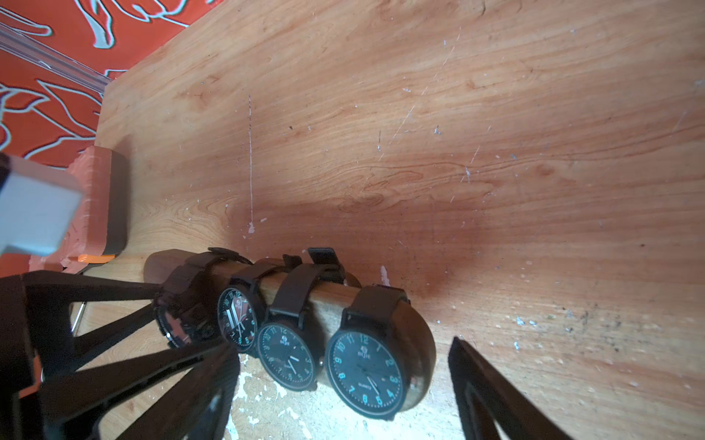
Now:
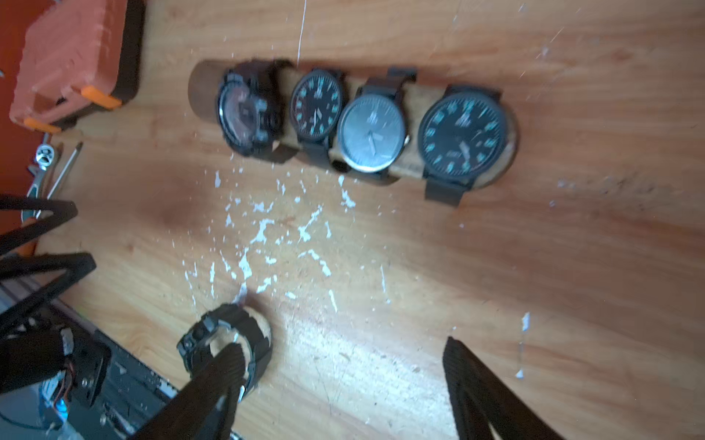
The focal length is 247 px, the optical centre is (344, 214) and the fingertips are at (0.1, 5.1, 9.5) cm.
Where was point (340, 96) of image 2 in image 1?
[255, 311]
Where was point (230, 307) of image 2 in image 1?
out of view
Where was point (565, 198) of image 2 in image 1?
[528, 338]
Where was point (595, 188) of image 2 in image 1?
[557, 325]
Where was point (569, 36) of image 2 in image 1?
[487, 155]
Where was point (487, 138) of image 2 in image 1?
[390, 375]
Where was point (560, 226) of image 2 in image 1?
[534, 374]
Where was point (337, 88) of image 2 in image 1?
[251, 303]
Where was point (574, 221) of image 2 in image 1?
[547, 367]
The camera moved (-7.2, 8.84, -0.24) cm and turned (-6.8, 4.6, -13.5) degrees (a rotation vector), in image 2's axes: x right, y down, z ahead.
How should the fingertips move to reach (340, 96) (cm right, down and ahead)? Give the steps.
Match in image 1: (255, 311)
Lens distortion: small, but non-square pixels can throw off triangulation
Depth by eye ≈ 14.9 cm
Right of the camera ≈ -0.2 cm
Down from the camera ≈ -6.6 cm
Offset = (right, down, depth) - fingertips = (-0.2, -6.6, 14.9) - (0.1, 5.1, 9.5) = (-0.3, -11.7, 5.4) cm
Is that point where the fingertips would close? no
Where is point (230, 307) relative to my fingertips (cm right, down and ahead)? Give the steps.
Match in image 1: out of view, so can't triangulate
Depth by eye ≈ 24.6 cm
Right of the camera ≈ -11.4 cm
Down from the camera ≈ 8.7 cm
Offset = (right, down, depth) - fingertips = (-11.4, 8.7, 24.6) - (0.1, 5.1, 9.5) = (-11.5, 3.6, 15.1) cm
Is that point where the fingertips would close? no
